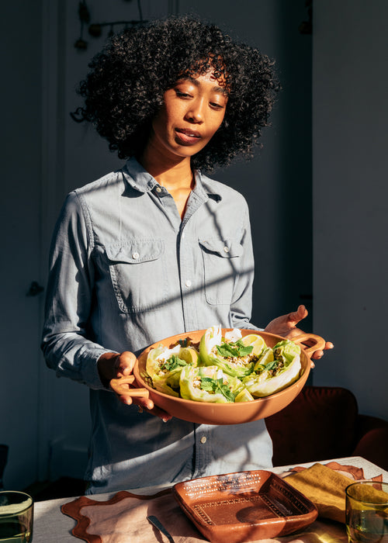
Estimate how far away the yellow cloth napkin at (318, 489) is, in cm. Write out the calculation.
Edges: (284, 478), (345, 505)
Actual size ≈ 13.9 cm
Apparent size = sqrt((345 - 284)^2 + (505 - 478)^2) = 67 px
Focal length ≈ 510 px
Depth = focal length * actual size / apparent size = 510 * 13.9 / 67 = 105.8 cm
